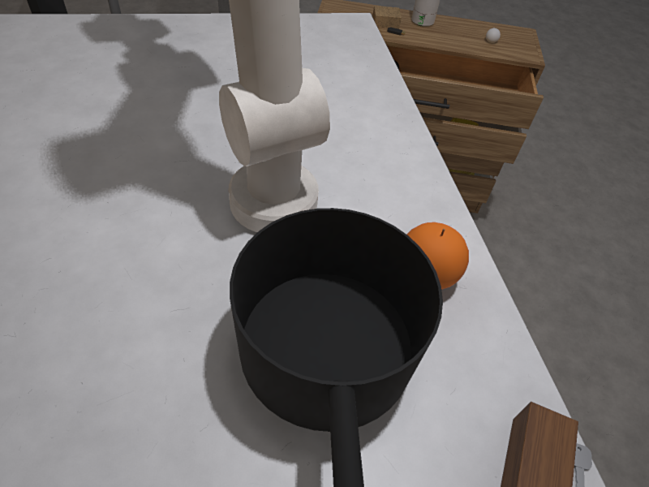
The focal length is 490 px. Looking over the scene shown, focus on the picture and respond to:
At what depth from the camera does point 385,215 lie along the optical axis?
68.5 cm

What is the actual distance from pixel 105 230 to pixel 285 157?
10.04 inches

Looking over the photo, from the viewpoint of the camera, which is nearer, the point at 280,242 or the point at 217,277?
the point at 280,242

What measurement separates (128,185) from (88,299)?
0.624ft

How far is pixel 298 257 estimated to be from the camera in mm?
571

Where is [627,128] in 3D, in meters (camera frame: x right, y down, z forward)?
(1.328, -0.503, 2.151)

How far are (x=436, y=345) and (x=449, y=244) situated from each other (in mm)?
116

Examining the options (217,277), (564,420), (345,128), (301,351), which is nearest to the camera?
(564,420)

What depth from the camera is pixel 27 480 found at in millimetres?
438

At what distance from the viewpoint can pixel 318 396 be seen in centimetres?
41.8

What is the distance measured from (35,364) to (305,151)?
0.46 metres

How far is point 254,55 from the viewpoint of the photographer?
49.3cm

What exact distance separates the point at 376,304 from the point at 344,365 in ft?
0.29

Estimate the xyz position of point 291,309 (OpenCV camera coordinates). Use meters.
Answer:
(-0.038, 0.077, 0.569)

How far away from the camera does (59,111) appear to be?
777mm

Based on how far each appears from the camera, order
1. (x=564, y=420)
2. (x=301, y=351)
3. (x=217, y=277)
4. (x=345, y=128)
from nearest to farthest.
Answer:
(x=564, y=420) → (x=301, y=351) → (x=217, y=277) → (x=345, y=128)

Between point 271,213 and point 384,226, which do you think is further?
point 271,213

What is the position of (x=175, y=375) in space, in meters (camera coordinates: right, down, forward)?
(-0.155, 0.137, 0.511)

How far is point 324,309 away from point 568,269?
1299 millimetres

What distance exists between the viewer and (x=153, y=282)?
0.58 m

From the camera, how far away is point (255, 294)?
1.812 feet

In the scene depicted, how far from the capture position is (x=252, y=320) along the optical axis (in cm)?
55.6
